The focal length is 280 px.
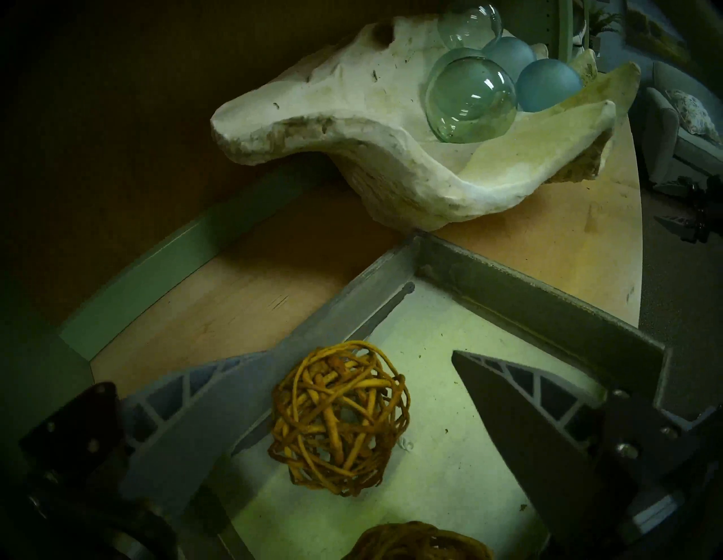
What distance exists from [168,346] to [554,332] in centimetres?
34.9

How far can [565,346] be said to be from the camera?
0.608 ft

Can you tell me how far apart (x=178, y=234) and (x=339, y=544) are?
1.139ft

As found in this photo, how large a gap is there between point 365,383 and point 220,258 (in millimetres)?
297

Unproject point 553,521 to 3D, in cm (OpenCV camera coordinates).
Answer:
(4.9, 6.2, 5.3)

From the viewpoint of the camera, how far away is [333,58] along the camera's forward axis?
0.922ft

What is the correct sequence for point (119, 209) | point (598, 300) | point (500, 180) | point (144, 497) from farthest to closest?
point (119, 209) > point (598, 300) > point (500, 180) > point (144, 497)

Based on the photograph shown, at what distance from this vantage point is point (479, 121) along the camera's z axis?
0.934 feet

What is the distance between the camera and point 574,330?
173 millimetres

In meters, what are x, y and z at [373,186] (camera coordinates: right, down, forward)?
(0.011, -0.074, 0.219)

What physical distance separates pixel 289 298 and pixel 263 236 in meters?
0.127

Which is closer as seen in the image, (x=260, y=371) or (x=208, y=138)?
(x=260, y=371)

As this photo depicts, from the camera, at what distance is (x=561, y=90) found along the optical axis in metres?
0.276

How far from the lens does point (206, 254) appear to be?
0.343m

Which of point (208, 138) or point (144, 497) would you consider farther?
point (208, 138)

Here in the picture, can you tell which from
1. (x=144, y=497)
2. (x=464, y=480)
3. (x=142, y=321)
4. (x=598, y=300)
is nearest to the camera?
(x=144, y=497)

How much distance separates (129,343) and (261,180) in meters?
0.263

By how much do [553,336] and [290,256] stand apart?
0.274 meters

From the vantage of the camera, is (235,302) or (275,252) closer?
(235,302)

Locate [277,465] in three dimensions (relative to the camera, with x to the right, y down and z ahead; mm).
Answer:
(-55, 125, 170)

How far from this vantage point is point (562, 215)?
0.293 metres

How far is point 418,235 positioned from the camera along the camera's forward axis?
0.773 ft

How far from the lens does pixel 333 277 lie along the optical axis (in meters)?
0.290
